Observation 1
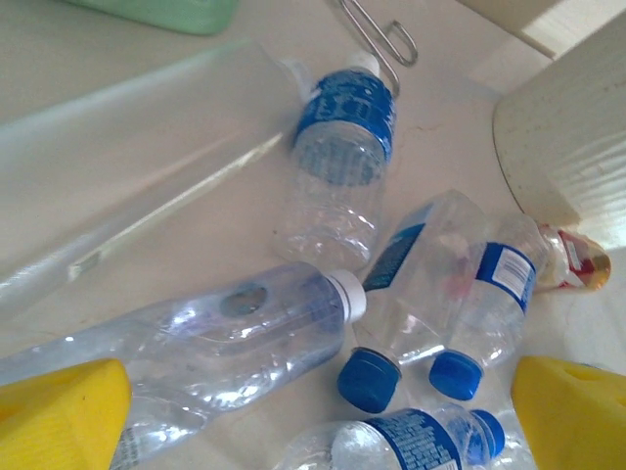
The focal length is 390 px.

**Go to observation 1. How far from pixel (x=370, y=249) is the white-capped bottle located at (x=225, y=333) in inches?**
3.6 inches

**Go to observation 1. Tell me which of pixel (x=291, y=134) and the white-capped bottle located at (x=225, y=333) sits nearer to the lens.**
The white-capped bottle located at (x=225, y=333)

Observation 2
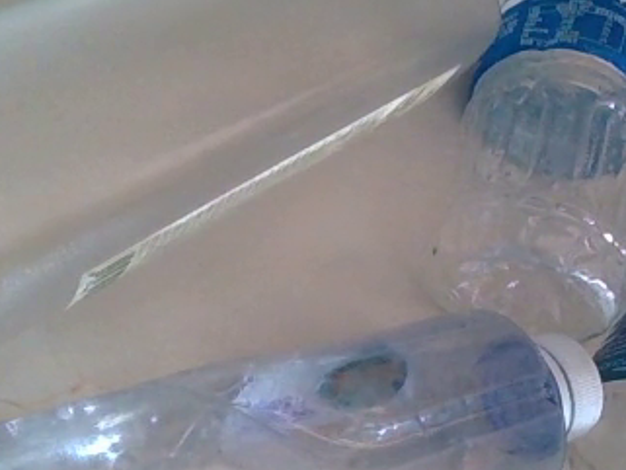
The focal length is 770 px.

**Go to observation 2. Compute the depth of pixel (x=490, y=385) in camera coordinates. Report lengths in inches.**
7.2 inches

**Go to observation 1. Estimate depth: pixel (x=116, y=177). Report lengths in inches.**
7.5 inches

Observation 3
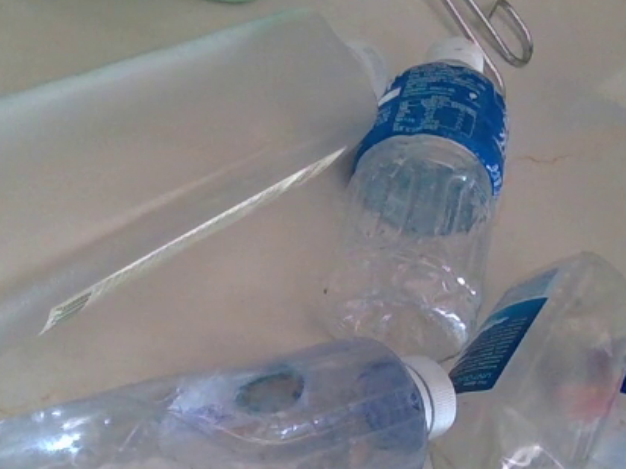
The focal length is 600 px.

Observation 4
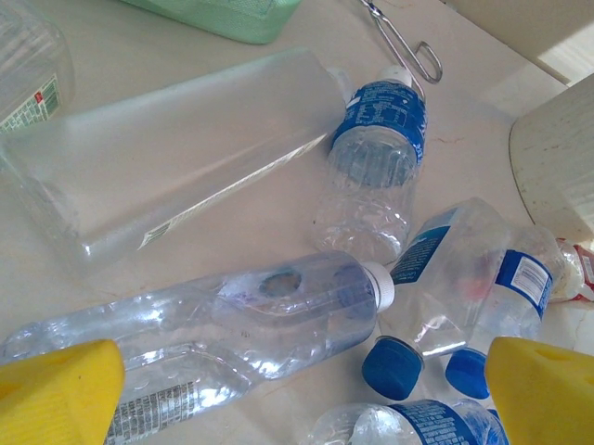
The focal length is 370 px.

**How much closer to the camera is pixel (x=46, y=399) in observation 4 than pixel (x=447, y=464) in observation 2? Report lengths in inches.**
4.1 inches

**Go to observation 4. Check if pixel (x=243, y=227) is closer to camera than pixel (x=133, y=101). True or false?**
False

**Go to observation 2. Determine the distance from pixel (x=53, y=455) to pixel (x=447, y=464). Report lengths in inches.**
3.3 inches

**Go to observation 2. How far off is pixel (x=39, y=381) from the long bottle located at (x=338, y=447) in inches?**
2.9 inches

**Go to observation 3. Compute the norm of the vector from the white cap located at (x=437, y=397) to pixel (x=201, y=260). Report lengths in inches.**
3.9 inches

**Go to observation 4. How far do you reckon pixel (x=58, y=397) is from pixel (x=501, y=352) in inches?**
3.8 inches

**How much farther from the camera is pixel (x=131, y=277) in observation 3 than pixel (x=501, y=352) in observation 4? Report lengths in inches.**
3.9 inches

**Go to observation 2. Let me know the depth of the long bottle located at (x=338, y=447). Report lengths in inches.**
6.3 inches

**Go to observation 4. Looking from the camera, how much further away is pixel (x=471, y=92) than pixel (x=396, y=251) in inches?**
8.8 inches

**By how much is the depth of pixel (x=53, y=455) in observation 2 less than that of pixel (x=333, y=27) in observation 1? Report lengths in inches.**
8.0 inches

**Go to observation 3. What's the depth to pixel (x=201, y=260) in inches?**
8.8 inches

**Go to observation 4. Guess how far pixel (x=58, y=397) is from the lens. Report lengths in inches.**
2.8 inches

